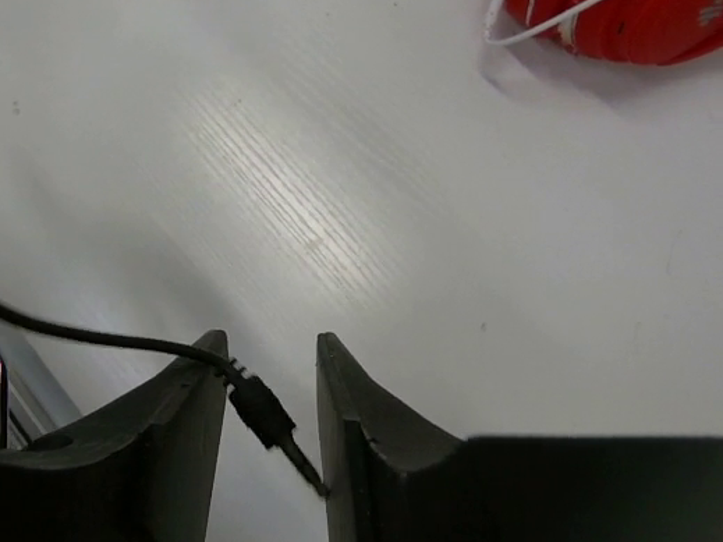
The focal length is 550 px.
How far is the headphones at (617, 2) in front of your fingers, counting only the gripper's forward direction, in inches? 6.2 inches
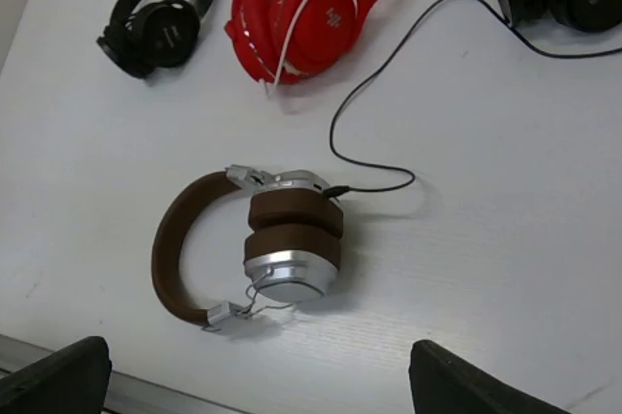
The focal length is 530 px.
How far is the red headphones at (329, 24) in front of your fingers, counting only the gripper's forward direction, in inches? 15.6 inches
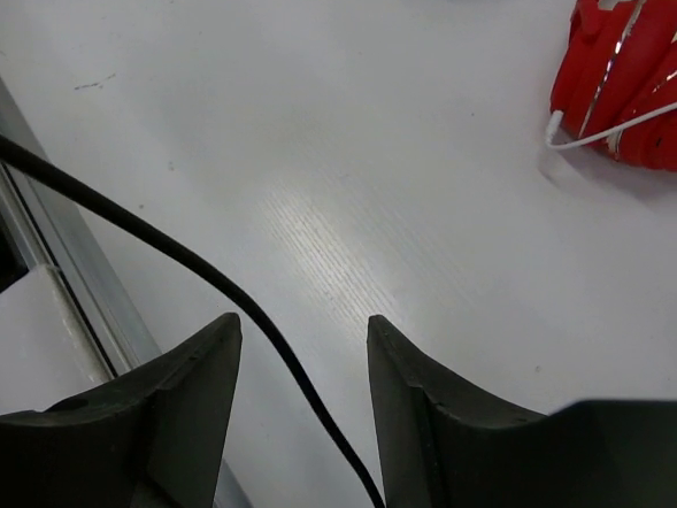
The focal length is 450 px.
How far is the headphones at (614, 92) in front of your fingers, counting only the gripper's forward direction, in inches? 6.4 inches
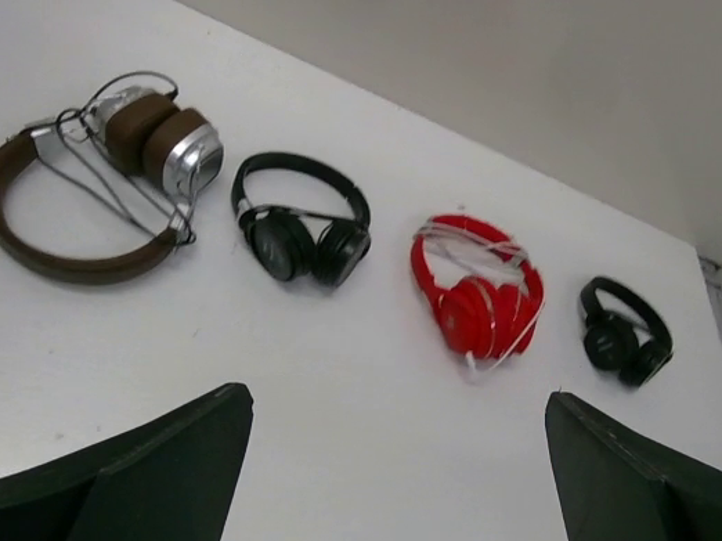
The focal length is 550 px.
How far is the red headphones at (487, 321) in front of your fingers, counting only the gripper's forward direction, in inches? 11.4 inches
